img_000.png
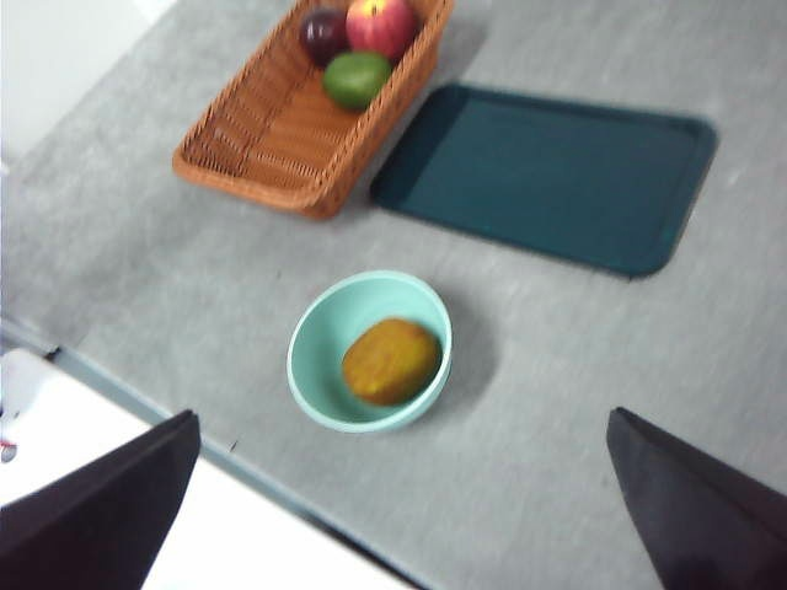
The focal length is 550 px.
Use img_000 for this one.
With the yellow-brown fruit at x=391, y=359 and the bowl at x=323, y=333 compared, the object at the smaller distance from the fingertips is the yellow-brown fruit.
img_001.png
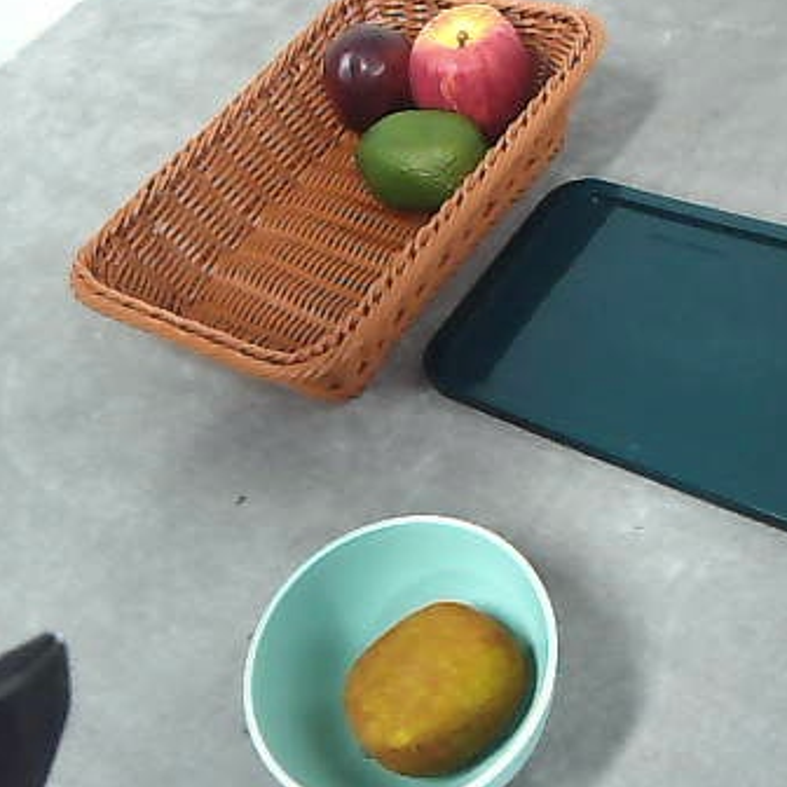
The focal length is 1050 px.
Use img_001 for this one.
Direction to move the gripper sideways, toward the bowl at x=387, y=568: left.
